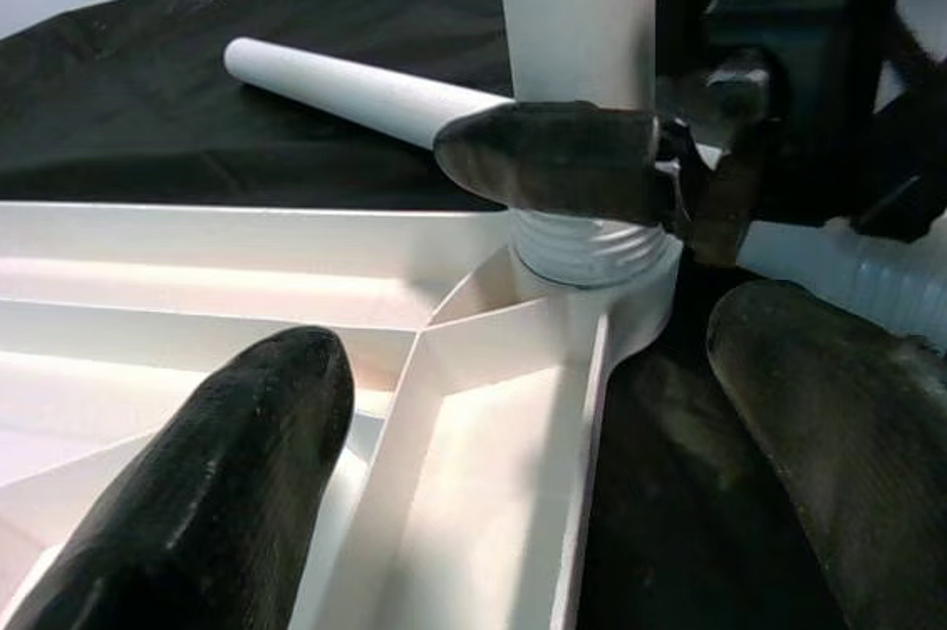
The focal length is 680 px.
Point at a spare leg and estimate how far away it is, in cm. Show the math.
Position in the image: (352, 94)
Opposite edges: (356, 123), (369, 65)
Apparent size = √((369 - 356)² + (123 - 65)²) = 59 px
True size ≈ 2.7 cm
Distance = focal length × true size / apparent size = 680 × 2.7 / 59 = 31.1 cm
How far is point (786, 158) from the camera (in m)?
0.135
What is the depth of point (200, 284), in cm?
25.4
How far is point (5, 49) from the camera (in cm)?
43.3
